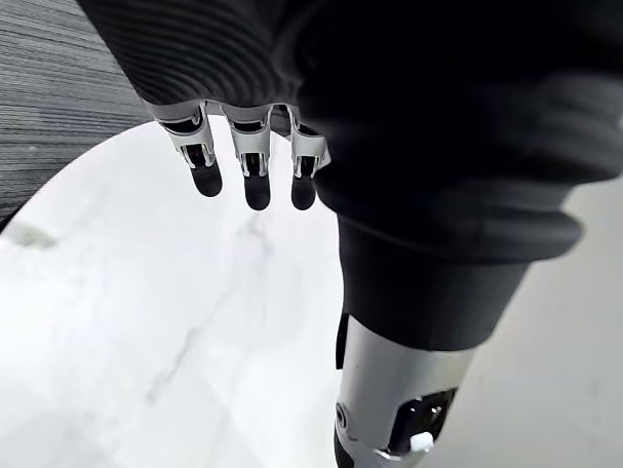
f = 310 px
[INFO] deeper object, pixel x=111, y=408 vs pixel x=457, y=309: pixel x=111, y=408
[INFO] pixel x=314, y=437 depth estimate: 48.7 centimeters
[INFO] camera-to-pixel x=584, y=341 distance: 56.9 centimeters
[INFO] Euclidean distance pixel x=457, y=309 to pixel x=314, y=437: 52.9 centimeters
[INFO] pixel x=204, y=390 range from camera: 34.1 centimeters
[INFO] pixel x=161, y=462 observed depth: 29.6 centimeters
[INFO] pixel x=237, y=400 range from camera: 37.6 centimeters
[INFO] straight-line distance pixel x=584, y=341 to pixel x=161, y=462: 72.1 centimeters
